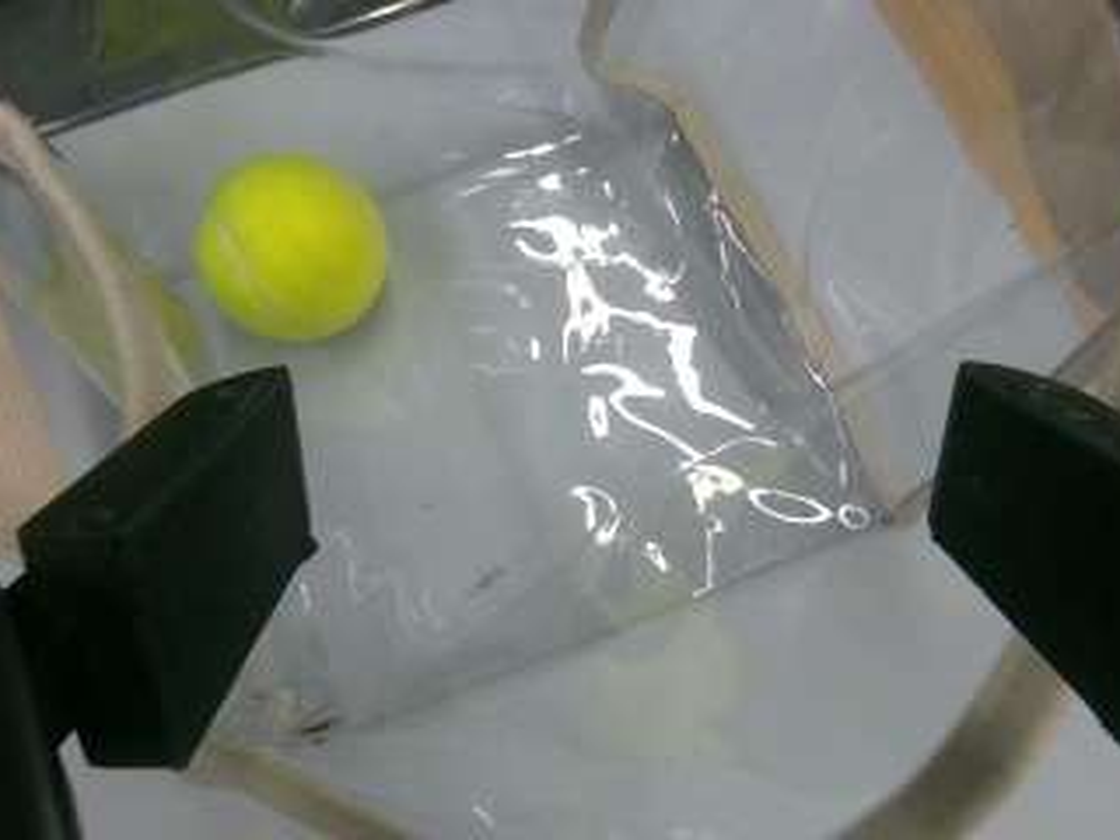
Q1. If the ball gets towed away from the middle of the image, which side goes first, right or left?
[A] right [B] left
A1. B

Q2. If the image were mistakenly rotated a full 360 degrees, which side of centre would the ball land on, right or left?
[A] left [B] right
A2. A

